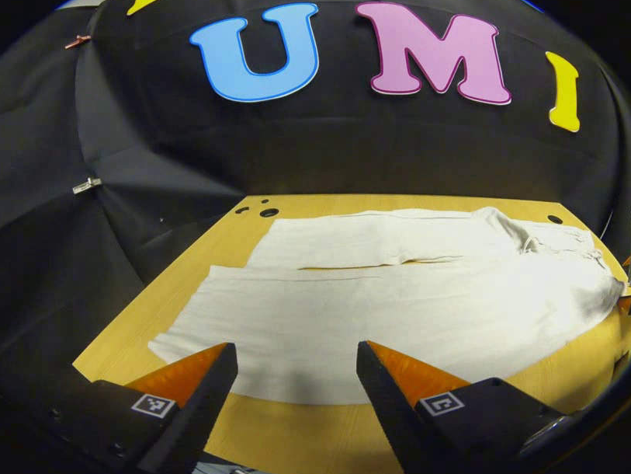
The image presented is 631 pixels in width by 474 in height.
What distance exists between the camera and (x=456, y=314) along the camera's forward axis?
0.290 meters

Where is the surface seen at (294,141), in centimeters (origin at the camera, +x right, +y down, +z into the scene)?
(-4.8, -26.6, 56.4)

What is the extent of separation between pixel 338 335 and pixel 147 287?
0.385 m

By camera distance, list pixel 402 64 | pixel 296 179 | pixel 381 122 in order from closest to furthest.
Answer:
1. pixel 402 64
2. pixel 381 122
3. pixel 296 179

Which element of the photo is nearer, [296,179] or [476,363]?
[476,363]

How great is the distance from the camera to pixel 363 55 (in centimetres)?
36.9

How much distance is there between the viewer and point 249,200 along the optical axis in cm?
73.2

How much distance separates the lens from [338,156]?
1.898 feet

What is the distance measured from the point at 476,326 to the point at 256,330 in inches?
11.91

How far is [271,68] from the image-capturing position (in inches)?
16.57

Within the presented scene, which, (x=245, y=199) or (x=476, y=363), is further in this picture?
(x=245, y=199)

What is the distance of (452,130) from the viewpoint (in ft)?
1.477

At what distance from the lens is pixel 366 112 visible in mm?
473

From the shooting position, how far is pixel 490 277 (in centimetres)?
33.6

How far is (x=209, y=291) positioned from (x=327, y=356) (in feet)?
0.796

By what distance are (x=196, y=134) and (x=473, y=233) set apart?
74.0 centimetres

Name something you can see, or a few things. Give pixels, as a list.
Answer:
- wooden worktop (296, 437)

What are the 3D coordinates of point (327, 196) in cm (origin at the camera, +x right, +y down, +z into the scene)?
(3.6, -13.2, 69.8)
